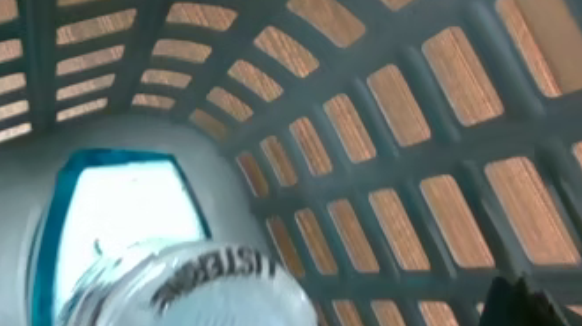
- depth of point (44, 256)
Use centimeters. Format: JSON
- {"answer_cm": 22.1}
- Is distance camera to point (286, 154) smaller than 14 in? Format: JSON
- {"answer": true}
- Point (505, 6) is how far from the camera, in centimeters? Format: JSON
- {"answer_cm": 12.3}
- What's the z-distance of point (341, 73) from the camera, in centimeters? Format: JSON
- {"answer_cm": 16.9}
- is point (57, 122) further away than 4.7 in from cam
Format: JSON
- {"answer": true}
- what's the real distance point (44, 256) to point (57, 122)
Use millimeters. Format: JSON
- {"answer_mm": 55}
